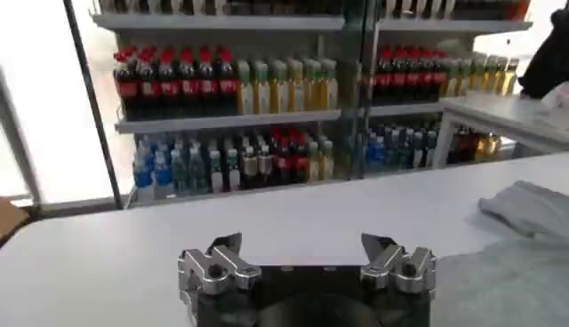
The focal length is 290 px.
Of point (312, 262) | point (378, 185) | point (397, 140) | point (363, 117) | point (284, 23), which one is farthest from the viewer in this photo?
point (397, 140)

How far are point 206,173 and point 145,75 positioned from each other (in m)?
0.44

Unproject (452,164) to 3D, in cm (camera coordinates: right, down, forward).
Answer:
(86.1, -1.2, 150.0)

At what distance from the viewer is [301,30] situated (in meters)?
1.44

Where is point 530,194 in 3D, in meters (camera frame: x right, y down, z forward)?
(0.399, 0.044, 0.474)

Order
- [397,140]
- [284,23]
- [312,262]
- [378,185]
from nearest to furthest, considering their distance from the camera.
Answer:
[312,262] < [378,185] < [284,23] < [397,140]

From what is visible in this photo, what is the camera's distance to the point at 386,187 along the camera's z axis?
0.49 meters

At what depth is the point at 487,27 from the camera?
1319 millimetres

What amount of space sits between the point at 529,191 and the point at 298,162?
0.87 meters

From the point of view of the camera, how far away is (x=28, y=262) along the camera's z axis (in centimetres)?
32.6

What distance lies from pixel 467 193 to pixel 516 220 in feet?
0.27

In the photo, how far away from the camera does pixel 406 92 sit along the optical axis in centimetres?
134.1

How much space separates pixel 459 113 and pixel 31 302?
130.4 centimetres

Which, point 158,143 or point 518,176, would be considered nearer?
point 518,176

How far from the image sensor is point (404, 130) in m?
1.42

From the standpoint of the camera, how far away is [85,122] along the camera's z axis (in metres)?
1.61

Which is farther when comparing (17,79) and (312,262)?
(17,79)

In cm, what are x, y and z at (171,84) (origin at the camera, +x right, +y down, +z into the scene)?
(-41.3, -29.7, 105.6)

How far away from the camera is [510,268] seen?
12.71 inches

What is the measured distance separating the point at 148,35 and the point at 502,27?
1597mm

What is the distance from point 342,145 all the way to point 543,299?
1048mm

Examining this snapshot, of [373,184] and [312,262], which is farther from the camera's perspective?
[373,184]

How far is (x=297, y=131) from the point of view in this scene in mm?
1359
